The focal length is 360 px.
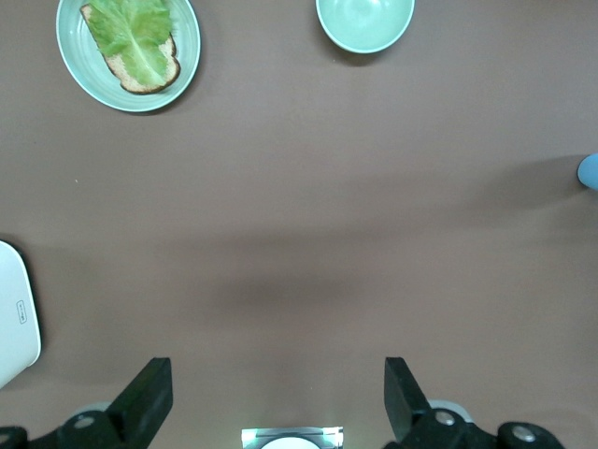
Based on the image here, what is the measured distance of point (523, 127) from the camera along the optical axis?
58.4cm

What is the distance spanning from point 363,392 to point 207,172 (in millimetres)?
491

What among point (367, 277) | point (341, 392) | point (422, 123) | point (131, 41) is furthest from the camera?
point (341, 392)

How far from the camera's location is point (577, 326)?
0.668 meters

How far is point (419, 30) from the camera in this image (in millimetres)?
546

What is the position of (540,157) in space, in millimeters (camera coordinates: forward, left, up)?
(595, -396, 118)

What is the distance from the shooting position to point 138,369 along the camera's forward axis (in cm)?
65.7

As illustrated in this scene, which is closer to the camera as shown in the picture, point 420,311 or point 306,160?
point 306,160

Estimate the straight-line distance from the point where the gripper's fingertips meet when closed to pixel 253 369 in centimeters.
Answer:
54.2

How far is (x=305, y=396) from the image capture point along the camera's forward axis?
2.231 ft

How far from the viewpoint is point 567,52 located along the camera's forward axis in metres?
0.560

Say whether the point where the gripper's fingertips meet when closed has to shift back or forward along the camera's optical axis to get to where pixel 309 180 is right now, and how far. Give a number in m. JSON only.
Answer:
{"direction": "forward", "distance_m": 0.426}

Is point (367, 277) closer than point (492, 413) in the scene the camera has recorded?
Yes

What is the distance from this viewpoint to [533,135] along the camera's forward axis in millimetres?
587

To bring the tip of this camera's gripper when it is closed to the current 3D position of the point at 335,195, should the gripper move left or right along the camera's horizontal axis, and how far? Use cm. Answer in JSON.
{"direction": "right", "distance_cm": 6.6}

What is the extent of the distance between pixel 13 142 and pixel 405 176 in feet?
2.050

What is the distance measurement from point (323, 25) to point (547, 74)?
14.37 inches

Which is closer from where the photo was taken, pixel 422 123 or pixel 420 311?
pixel 422 123

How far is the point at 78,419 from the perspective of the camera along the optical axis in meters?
0.103

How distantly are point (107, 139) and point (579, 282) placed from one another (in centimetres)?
84.5

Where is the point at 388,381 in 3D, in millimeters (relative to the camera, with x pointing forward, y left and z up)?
(144, -35, -61)

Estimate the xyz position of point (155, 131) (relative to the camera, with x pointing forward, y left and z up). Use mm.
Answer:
(566, 230, 153)

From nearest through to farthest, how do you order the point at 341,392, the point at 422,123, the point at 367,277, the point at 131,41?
the point at 131,41, the point at 422,123, the point at 367,277, the point at 341,392

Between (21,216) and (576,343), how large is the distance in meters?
1.006

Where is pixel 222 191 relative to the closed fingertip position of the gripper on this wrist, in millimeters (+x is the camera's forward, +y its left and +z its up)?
(426, 118, 123)

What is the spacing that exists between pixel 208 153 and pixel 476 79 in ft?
1.440

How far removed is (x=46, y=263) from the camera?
60.7 centimetres
